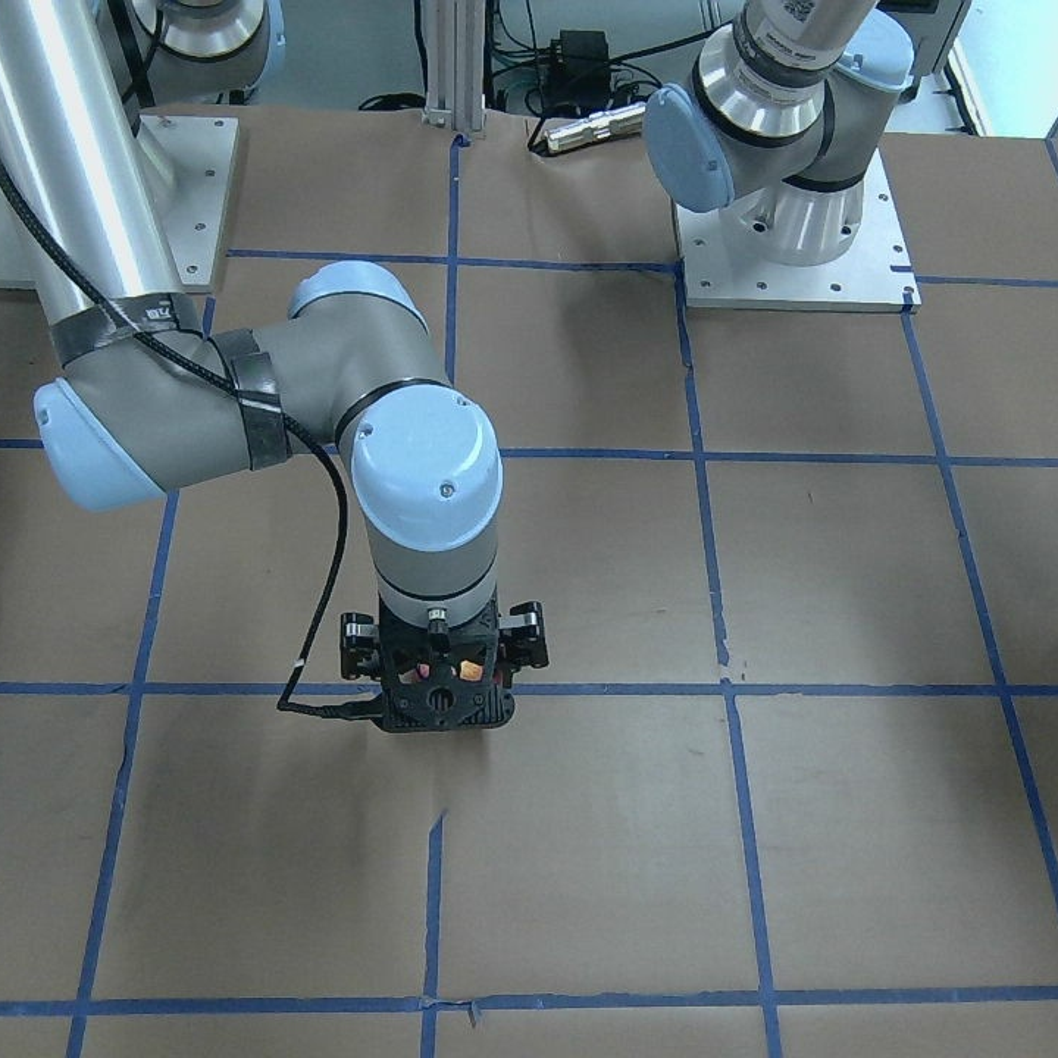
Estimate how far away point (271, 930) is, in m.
0.75
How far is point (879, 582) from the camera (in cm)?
92.4
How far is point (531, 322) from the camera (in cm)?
105.4
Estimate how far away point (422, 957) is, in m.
0.75
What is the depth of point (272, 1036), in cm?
71.7
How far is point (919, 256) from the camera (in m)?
1.13
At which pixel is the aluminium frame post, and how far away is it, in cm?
(451, 31), 109.0 cm
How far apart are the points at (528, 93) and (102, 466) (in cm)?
191.7
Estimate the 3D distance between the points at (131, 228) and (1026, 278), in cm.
95.6
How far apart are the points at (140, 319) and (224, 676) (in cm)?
38.6
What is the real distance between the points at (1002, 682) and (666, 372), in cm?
42.5
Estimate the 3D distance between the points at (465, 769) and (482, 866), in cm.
7.8
